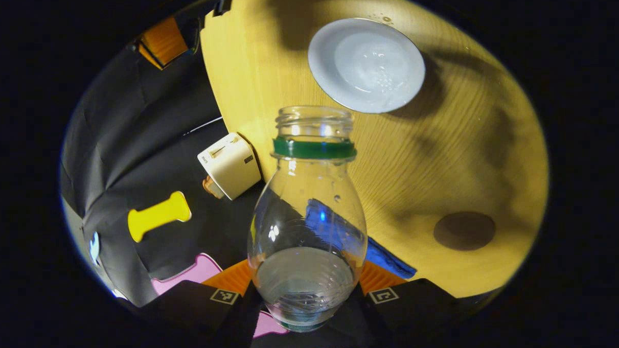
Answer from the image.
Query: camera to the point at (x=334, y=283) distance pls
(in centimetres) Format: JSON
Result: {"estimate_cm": 6.2}
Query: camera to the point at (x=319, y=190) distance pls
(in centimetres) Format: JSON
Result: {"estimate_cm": 6.9}
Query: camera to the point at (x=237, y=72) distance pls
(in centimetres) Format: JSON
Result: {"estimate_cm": 24.6}
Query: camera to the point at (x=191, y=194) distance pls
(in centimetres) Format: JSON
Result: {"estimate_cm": 45.6}
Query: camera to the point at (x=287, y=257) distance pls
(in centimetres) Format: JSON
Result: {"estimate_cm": 6.5}
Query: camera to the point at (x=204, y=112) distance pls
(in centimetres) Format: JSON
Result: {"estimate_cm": 56.3}
